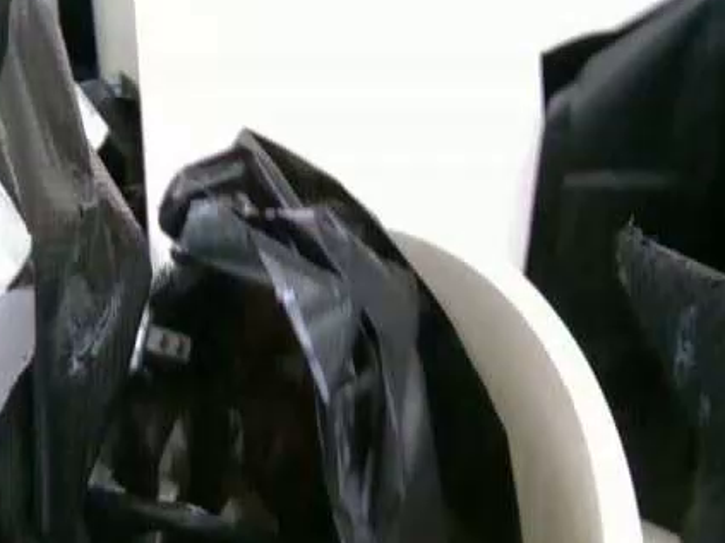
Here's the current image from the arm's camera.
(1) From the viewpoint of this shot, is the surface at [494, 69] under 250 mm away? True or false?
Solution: False.
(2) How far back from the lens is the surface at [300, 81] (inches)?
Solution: 24.0 in.
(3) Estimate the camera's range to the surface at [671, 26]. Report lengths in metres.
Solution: 0.354 m.
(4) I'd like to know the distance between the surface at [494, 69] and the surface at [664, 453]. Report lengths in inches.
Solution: 10.2 in.
